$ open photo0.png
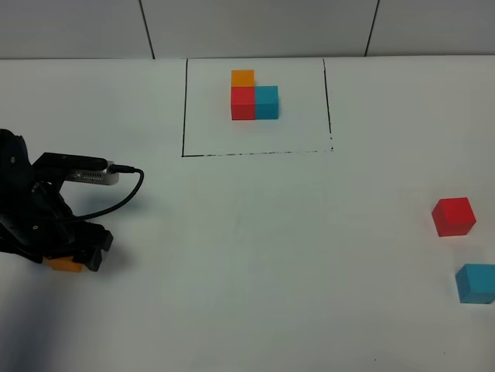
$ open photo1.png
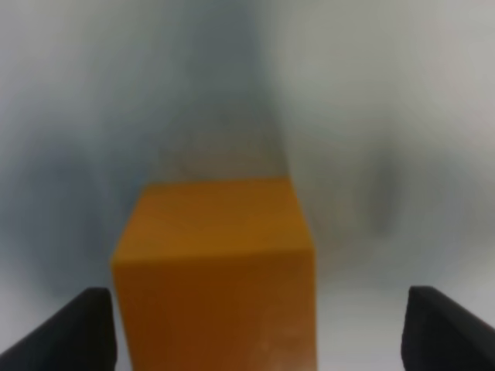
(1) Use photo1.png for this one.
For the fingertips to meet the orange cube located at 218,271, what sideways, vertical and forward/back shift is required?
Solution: 1.1 centimetres to the left, 2.0 centimetres up and 1.6 centimetres back
